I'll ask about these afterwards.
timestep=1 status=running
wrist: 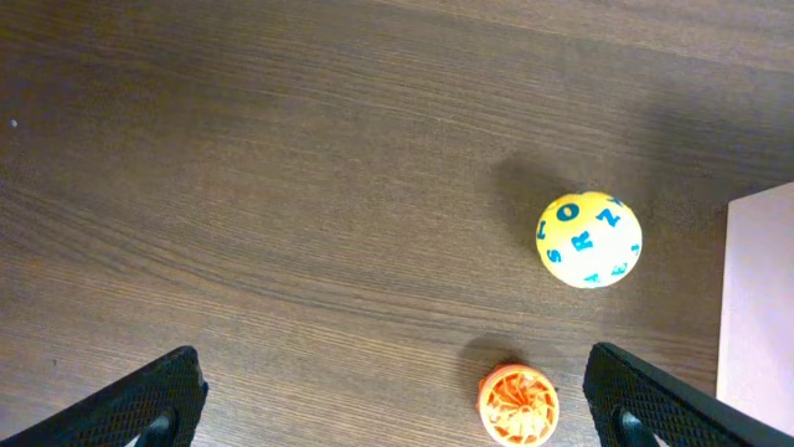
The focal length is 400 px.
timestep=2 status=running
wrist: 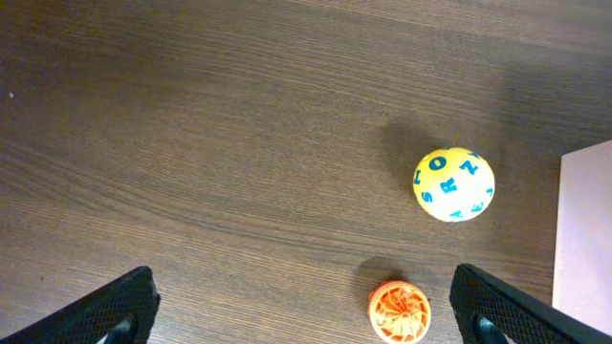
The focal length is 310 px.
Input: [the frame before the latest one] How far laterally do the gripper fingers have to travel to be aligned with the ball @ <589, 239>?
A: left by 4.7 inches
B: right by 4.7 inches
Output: B
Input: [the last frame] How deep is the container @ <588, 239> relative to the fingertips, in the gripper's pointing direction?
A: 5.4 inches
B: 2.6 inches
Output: A
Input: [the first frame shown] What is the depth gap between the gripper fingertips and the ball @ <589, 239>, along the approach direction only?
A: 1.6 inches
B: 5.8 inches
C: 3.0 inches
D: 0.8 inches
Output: B
